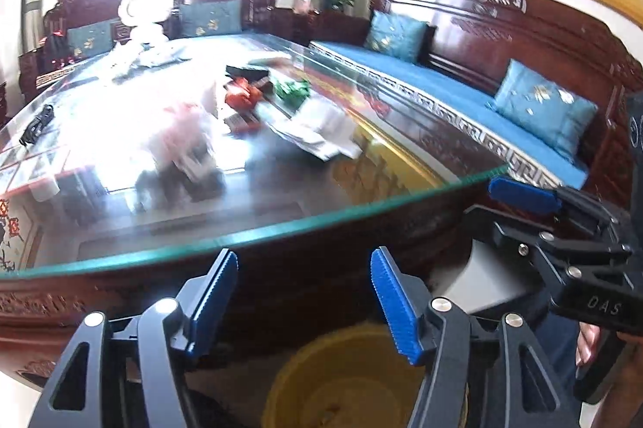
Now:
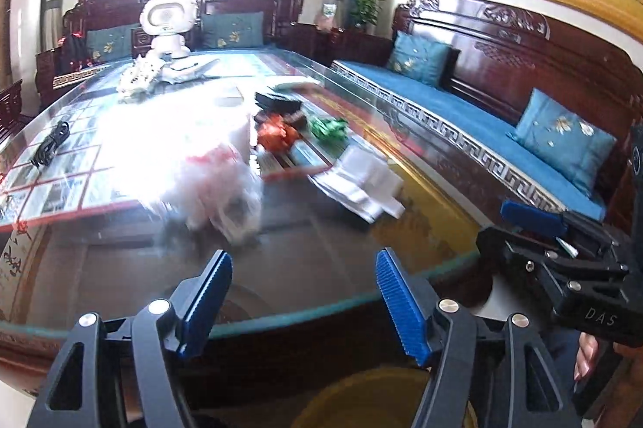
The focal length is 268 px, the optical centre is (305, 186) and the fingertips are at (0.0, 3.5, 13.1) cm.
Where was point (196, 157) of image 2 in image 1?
[162, 108]
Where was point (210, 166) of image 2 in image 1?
[175, 115]
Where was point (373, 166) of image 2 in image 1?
[330, 114]
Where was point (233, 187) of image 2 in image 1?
[194, 131]
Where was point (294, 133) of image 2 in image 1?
[258, 94]
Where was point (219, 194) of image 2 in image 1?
[183, 139]
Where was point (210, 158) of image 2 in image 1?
[174, 109]
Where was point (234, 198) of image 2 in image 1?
[195, 141]
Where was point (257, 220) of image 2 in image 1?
[218, 161]
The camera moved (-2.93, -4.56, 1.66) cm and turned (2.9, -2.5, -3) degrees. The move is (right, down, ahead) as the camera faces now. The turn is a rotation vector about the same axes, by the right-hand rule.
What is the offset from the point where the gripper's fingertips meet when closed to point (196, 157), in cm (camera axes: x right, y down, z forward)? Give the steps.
In image 1: (162, 108)
Lens distortion: too large to triangulate
Depth by eye ≈ 21.6 cm
Right of the camera ≈ -9.3 cm
Down from the camera ≈ -2.5 cm
From the fingertips = (right, down, depth) - fingertips = (-9.3, -2.5, 21.6) - (0.0, 3.5, 13.1) = (-9.3, -6.0, 8.5) cm
Between the fingers? no
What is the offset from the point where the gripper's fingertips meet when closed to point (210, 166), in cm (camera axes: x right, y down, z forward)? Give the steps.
In image 1: (175, 115)
Lens distortion: too large to triangulate
Depth by eye ≈ 22.1 cm
Right of the camera ≈ -8.2 cm
Down from the camera ≈ -1.7 cm
From the fingertips = (right, down, depth) - fingertips = (-8.2, -1.7, 22.1) - (0.0, 3.5, 13.1) = (-8.2, -5.2, 9.0) cm
Between the fingers? no
